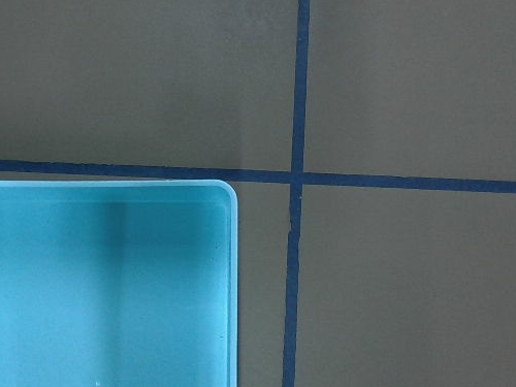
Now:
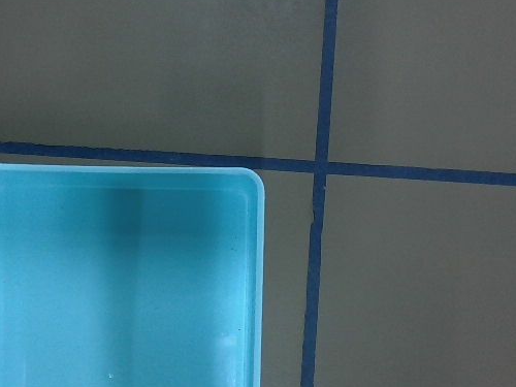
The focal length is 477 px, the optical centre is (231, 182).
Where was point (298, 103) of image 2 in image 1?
[274, 117]
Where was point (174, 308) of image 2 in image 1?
[158, 317]
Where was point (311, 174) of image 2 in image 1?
[287, 185]
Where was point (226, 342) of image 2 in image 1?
[208, 348]
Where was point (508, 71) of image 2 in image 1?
[472, 83]
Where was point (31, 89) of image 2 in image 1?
[17, 108]
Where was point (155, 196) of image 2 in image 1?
[138, 209]
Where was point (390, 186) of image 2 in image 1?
[363, 194]
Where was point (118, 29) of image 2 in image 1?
[100, 50]
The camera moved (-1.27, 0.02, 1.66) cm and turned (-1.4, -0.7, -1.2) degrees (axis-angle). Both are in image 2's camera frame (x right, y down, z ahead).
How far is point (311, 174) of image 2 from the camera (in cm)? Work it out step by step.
In image 1: (287, 185)
Lens distortion: small
Corrected for the turn = (287, 185) rotated by (1.4, 0.7, 1.2) degrees = (293, 175)
Disparity in x = 293 - 311 = -18 px
Pixels from centre = 293 - 231 = 62 px
Depth = (focal length · move right - pixels from centre · move ahead) / disparity = (477 · (-1.27) - 62 · 1.66) / (-18) = (-605.79 - 102.92) / (-18) = -708.71 / (-18) = 39.4 cm
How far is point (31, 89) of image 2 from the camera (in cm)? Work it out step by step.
In image 1: (17, 108)
Lens distortion: small
Corrected for the turn = (17, 108) rotated by (1.4, 0.7, 1.2) degrees = (25, 92)
Disparity in x = 25 - 31 = -6 px, too small to triangulate
Depth by eye ≈ 41.3 cm
